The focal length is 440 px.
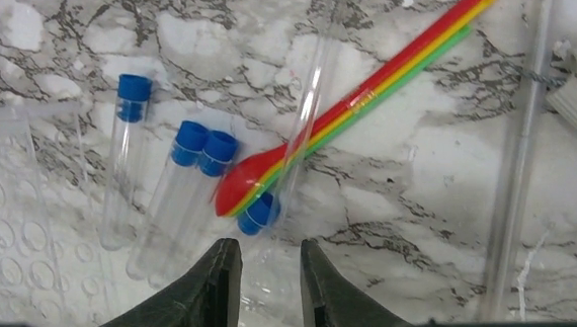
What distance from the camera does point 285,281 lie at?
0.195m

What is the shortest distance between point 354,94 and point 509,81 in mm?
53

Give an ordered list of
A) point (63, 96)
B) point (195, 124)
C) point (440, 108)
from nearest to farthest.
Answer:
point (440, 108), point (195, 124), point (63, 96)

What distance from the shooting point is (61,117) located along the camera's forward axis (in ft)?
0.691

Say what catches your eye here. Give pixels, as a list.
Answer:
- thin clear rod (525, 142)
- clear tube (313, 81)

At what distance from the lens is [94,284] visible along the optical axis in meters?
0.227

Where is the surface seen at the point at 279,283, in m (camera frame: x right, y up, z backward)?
(-0.004, -0.055, -0.196)

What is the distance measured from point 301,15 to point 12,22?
5.54 inches

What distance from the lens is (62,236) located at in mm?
227

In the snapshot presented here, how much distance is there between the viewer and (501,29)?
15.2 cm

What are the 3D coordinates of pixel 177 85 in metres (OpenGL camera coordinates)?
(-0.048, 0.033, -0.191)

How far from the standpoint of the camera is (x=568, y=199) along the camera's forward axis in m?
0.156

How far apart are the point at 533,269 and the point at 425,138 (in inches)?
2.55

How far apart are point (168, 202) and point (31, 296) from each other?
115mm

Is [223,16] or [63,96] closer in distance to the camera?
[223,16]

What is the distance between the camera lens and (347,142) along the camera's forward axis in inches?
6.86

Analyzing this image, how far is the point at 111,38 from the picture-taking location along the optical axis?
19.6 centimetres

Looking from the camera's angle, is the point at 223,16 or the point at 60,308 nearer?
the point at 223,16
